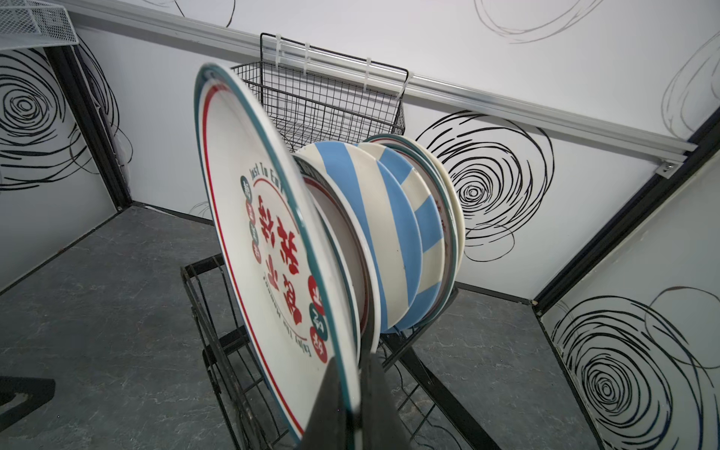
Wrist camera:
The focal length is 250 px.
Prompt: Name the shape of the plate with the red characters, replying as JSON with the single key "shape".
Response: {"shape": "round"}

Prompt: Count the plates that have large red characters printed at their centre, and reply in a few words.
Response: Just one plate.

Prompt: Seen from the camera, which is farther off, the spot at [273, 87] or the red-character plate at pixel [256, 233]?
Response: the spot at [273, 87]

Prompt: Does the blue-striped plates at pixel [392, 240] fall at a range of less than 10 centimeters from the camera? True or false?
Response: false

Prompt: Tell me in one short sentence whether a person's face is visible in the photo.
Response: No, there is no person's face in view.

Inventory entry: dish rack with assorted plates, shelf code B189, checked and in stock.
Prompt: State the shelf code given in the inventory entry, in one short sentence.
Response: The shelf code is B189.

